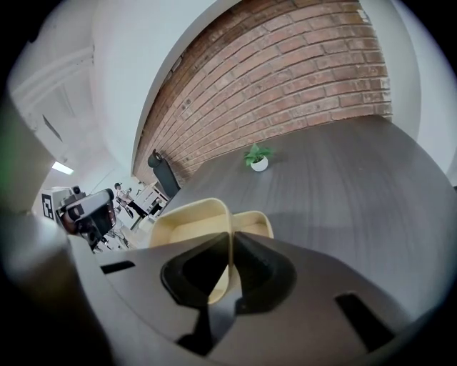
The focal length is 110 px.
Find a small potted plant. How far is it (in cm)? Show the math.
Location: (255, 158)
Edge pixels: (245, 153), (267, 161)
Apparent span = √((267 − 245)² + (161 − 153)²) = 23 px
Physical span ≈ 8.1 cm
Distance = focal length × physical span / apparent span = 110 × 8.1 / 23 = 38.7 cm
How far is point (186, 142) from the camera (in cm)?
89.1
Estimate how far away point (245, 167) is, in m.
0.469
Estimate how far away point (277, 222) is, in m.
0.218
